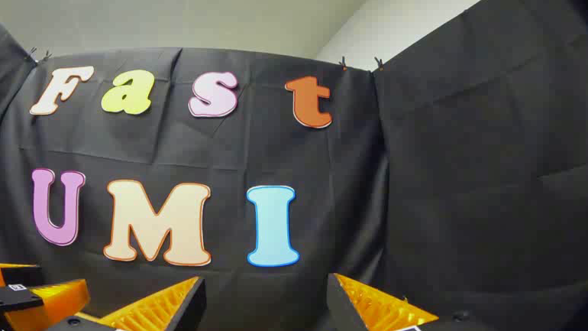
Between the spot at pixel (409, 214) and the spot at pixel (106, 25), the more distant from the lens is the spot at pixel (106, 25).
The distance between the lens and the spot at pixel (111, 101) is seventy-two centimetres.
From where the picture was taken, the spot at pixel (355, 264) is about eighty centimetres away.
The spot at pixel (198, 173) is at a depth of seventy-four centimetres.
